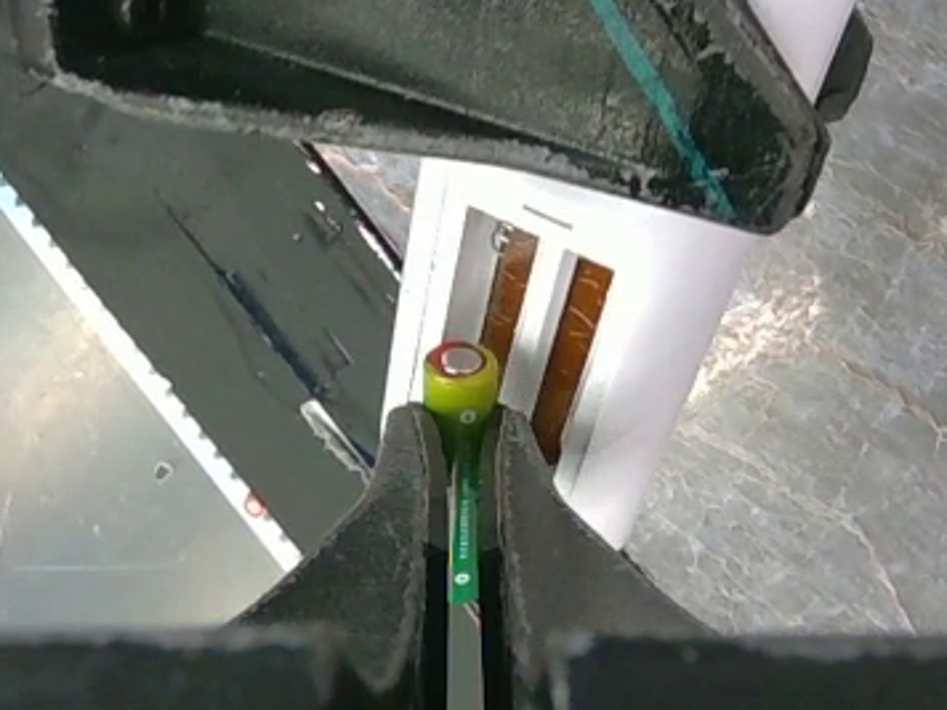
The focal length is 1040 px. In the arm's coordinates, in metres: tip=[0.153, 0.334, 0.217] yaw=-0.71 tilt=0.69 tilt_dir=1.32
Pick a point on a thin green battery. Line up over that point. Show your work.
Thin green battery: at (464, 373)
Where the gripper would land: (463, 424)
Error right in the image ≈ 0.007 m
Error up in the image ≈ 0.014 m
Image right, in the arm's axes = (cos(yaw), sin(yaw)) = (cos(-0.71), sin(-0.71)) = (0.758, -0.652)
Image up, in the arm's axes = (-sin(yaw), cos(yaw)) = (0.652, 0.758)
Move = error right × image right + error up × image up = 0.007 × (0.758, -0.652) + 0.014 × (0.652, 0.758) = (0.014, 0.006) m
Goal = tip + move = (0.153, 0.334) + (0.014, 0.006) = (0.167, 0.340) m
Distance to move = √(0.014² + 0.006²) = 0.015 m
Lined up before the move (within 0.02 m)? 0.015 < 0.02, so yes
